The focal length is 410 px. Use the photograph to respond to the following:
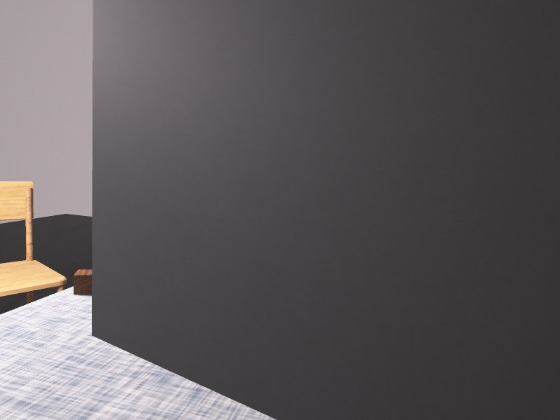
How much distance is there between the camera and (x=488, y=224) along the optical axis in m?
0.206

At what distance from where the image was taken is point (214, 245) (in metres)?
0.303

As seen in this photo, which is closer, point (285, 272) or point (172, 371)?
point (285, 272)

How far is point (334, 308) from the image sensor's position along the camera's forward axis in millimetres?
255

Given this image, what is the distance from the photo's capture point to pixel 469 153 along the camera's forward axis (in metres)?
0.208

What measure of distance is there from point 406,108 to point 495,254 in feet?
0.292

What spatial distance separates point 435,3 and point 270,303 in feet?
0.668

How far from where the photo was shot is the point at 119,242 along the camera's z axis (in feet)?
1.186

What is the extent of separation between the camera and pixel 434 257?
221 millimetres

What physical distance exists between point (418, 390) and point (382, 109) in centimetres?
16.1

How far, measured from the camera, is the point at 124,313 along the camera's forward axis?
0.365m

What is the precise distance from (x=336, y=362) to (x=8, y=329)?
332mm

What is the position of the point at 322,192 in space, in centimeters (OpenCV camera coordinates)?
(2.6, -1.1, 25.3)

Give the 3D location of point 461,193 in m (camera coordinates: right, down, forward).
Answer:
(0.094, -0.009, 0.211)

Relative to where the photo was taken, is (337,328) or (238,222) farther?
(238,222)

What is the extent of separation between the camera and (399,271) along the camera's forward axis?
9.11 inches

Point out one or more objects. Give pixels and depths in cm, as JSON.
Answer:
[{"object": "cube", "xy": [83, 282], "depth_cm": 50.0}]

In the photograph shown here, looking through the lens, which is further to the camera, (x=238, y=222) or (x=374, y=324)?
(x=238, y=222)
